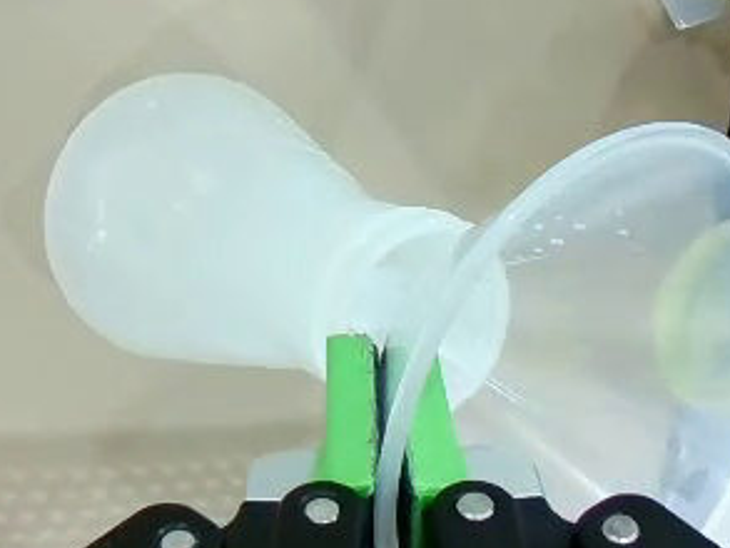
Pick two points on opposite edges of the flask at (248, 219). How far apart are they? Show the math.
Actual size ~ 10.3 cm
Opposite edges: (163, 357), (303, 132)
Size in pixels = sqrt((303 - 163)**2 + (357 - 132)**2) = 265 px
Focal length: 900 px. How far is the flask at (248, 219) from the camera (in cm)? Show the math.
Distance from the camera = focal length * actual size / size in pixels = 900 * 10.3 / 265 = 35.0 cm
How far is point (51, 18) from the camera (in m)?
0.30
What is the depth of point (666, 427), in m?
0.17
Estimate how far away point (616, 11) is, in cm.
43.8
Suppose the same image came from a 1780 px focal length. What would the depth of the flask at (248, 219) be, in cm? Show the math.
Distance from the camera = focal length * actual size / size in pixels = 1780 * 10.3 / 265 = 69.2 cm
